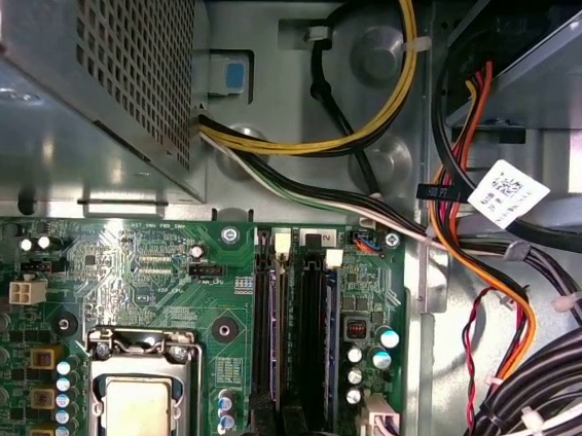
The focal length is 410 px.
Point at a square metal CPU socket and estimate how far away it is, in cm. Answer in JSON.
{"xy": [135, 421], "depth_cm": 18.1}
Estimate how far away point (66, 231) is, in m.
0.188
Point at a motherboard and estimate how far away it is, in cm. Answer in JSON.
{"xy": [92, 341], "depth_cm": 18.4}
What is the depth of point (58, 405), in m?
0.183
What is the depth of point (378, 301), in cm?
18.2
